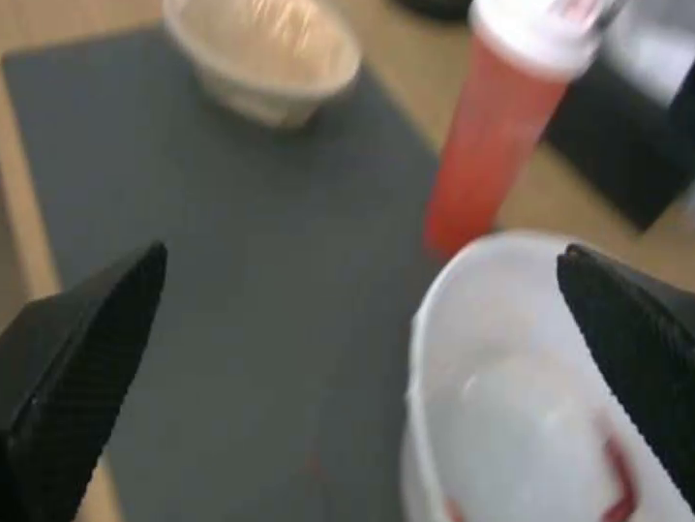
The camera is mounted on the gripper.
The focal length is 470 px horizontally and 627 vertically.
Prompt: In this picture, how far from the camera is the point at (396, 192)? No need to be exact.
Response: It's 19 inches away.

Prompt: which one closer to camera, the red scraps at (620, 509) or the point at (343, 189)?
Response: The red scraps at (620, 509) are nearer.

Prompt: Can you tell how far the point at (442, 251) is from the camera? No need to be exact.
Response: The camera is 18 inches from the point at (442, 251).

